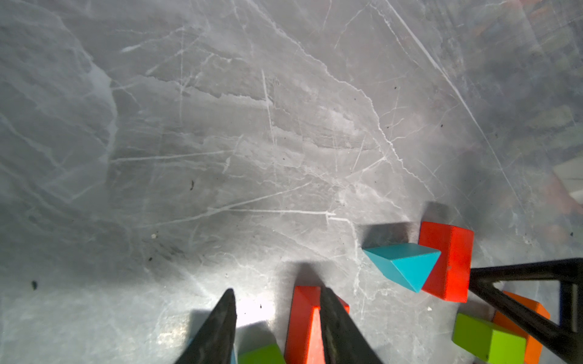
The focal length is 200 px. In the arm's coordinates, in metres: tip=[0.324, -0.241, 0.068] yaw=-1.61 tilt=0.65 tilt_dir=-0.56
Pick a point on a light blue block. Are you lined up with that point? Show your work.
Light blue block: at (405, 262)
Spot straight below the gripper: (257, 264)
Gap right in the picture: about 0.106 m
Gap up in the picture: about -0.001 m
Picture right, in the arm's axes = (cos(yaw), sin(yaw)) = (cos(-1.61), sin(-1.61)) = (-0.039, -0.999)
Picture up, in the arm's axes = (-sin(yaw), cos(yaw)) = (0.999, -0.039)
Move = gap right * picture right + gap up * picture up = 0.106 * (-0.039, -0.999) + (-0.001) * (0.999, -0.039) = (-0.005, -0.106) m
Target = tip + move = (0.324, -0.241) + (-0.005, -0.106) = (0.319, -0.347) m
Length of the move = sqrt((-0.005)^2 + (-0.106)^2) = 0.106 m
Lined up (within 0.02 m)? 0.106 >= 0.02, so no
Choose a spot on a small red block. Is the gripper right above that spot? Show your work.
Small red block: at (450, 239)
Spot straight below the gripper: (257, 264)
Gap right in the picture: about 0.159 m
Gap up in the picture: about 0.012 m
Picture right, in the arm's axes = (cos(yaw), sin(yaw)) = (cos(-1.61), sin(-1.61)) = (-0.039, -0.999)
Picture up, in the arm's axes = (-sin(yaw), cos(yaw)) = (0.999, -0.039)
Move = gap right * picture right + gap up * picture up = 0.159 * (-0.039, -0.999) + 0.012 * (0.999, -0.039) = (0.006, -0.159) m
Target = tip + move = (0.324, -0.241) + (0.006, -0.159) = (0.330, -0.400) m
Length of the move = sqrt(0.006^2 + (-0.159)^2) = 0.159 m
Lined up (within 0.02 m)? 0.159 >= 0.02, so no
